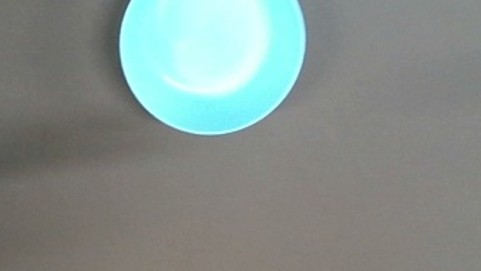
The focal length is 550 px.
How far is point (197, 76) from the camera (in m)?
0.39
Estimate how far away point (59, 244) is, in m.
0.45
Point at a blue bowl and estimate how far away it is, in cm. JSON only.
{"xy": [212, 42], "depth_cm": 38.4}
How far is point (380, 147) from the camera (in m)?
0.43
